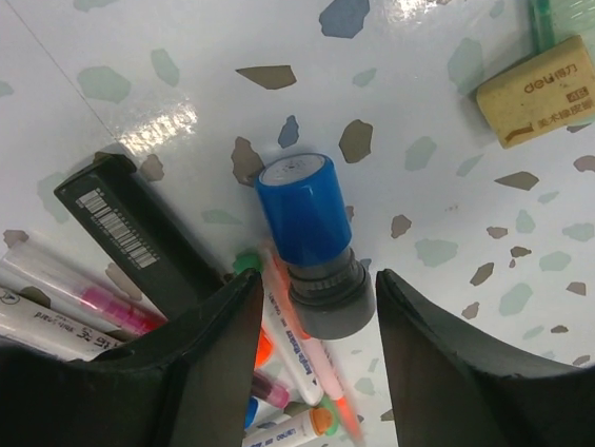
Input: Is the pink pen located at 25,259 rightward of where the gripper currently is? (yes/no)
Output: no
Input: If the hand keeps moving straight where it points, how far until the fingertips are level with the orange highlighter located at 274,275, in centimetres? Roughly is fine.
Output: 1 centimetre
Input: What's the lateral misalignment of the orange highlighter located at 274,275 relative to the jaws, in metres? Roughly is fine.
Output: left 0.02 metres
